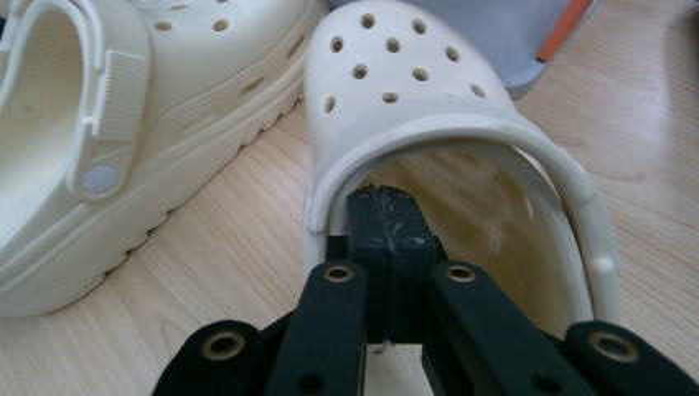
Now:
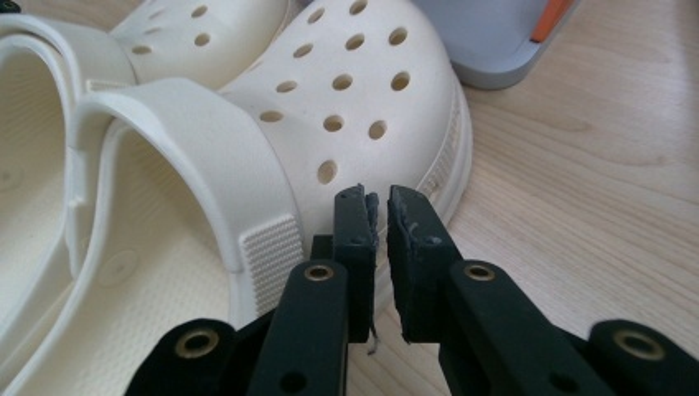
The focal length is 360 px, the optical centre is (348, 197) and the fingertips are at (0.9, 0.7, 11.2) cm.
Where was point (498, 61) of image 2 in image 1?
[505, 75]
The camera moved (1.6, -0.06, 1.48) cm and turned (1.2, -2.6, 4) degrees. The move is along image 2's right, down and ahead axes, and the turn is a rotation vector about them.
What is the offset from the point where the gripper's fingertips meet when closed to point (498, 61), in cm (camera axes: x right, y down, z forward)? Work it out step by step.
In image 1: (505, 75)
Lens distortion: small
With the camera's turn undone = (505, 75) rotated by (-1.2, 2.6, -4) degrees = (515, 70)
Disparity in x = 515 - 498 = 17 px
Pixels from centre = 515 - 348 = 167 px
Depth = (focal length * move right - pixels from centre * move ahead) / disparity = (360 * 1.6 - 167 * 1.48) / 17 = (576 - 247.16) / 17 = 328.84 / 17 = 19.3 cm
Right of the camera = (x - centre x) * depth / focal length = (498 - 348) * 19.3 / 360 = 8.0 cm
Down from the camera = (y - centre y) * depth / focal length = (61 - 197) * 19.3 / 360 = -7.3 cm
From the fingertips = (right, down, depth) - fingertips = (8.0, -7.3, 19.3) - (0.9, 0.7, 11.2) = (7.1, -8.0, 8.1) cm
Would closing now pinch that exact spot? no
